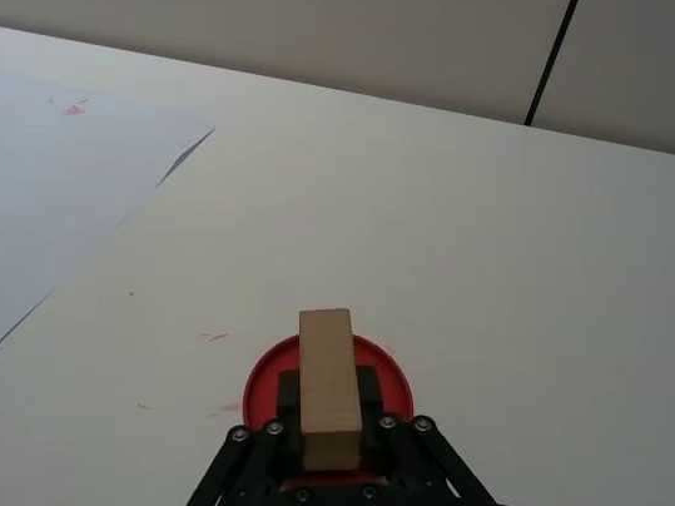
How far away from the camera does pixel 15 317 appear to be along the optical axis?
214mm

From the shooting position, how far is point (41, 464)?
0.171 m

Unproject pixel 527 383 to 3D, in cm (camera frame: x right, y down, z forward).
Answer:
(8.0, 5.5, 21.0)

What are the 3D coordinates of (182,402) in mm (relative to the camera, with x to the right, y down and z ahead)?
(-62, 59, 192)

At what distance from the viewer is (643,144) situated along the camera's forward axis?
34.0cm

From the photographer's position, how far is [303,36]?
357mm

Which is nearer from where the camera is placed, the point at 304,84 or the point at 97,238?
the point at 97,238

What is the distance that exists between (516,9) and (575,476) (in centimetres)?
26.3

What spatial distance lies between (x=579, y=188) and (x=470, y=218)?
0.077 meters

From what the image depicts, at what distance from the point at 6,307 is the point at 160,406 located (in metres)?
0.094

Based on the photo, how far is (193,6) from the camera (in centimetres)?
36.4

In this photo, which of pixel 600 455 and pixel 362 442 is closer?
pixel 362 442

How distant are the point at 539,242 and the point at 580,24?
14.0 centimetres

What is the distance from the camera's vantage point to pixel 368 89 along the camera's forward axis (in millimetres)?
371

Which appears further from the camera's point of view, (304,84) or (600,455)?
(304,84)

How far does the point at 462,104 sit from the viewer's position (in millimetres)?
358

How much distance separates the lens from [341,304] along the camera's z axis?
9.18 inches

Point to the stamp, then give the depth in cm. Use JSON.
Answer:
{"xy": [328, 387], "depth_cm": 15.8}
